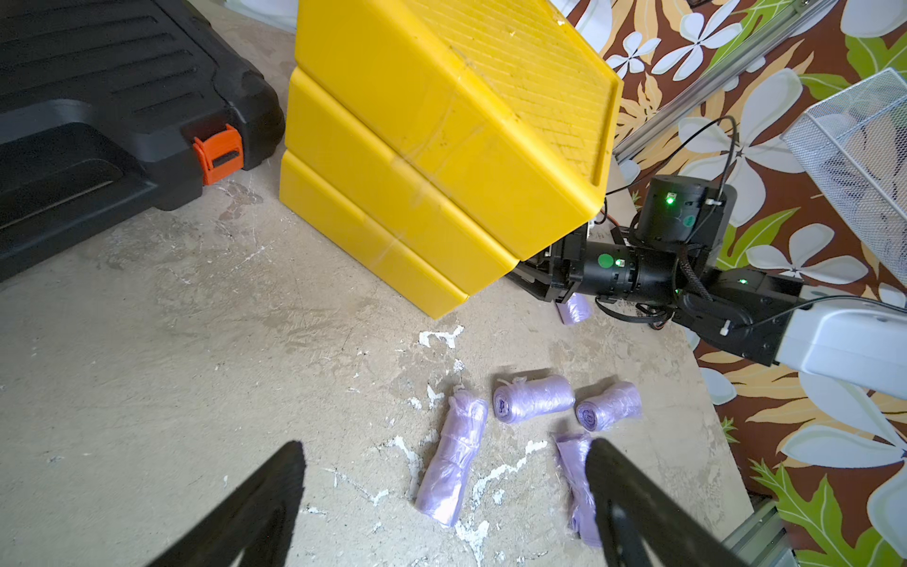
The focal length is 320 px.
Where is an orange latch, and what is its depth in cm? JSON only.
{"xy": [218, 152], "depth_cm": 26.1}
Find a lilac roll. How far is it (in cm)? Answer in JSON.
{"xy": [439, 499], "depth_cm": 27.2}
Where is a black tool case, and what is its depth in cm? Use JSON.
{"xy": [127, 87], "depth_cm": 22.3}
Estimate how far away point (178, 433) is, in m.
0.229
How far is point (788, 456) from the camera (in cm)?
55.8
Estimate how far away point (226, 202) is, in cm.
30.1
